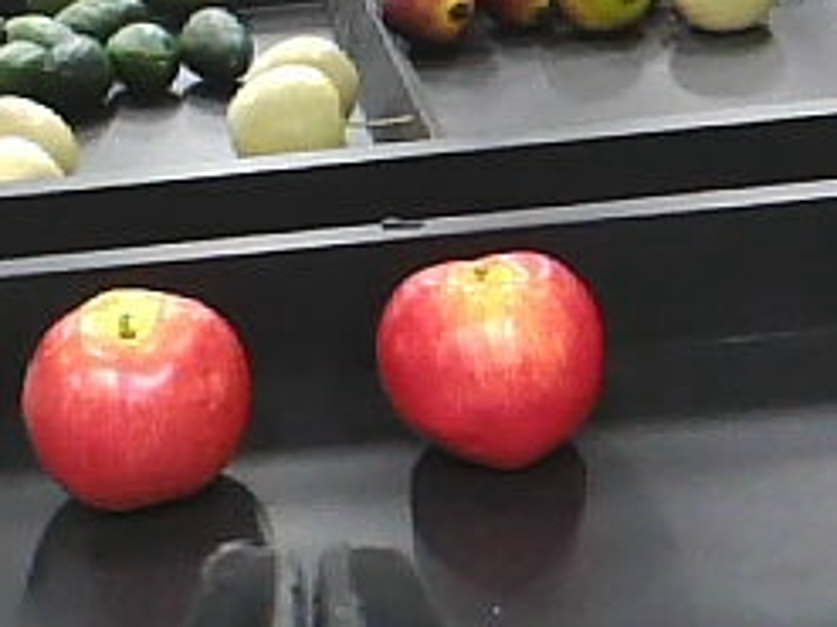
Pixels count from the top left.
If someone denied that the lemon is farther from the camera than the dark apple, would they be wrong or right?
Answer:
Wrong.
If you reflected this image in a mirror held along its side edge, would the reflection show the dark apple to the left or right of the lemon?
Answer:
Left.
Suppose a haze effect is added that grows stronger toward the bottom of the picture; which of the dark apple or the lemon looks hazier?
Answer:
The dark apple.
After a left-right flip of the image, is the dark apple to the left or right of the lemon?
Answer:
Left.
If a depth cutoff kept only the closer of the lemon and the dark apple, would the lemon be kept?
Answer:
No.
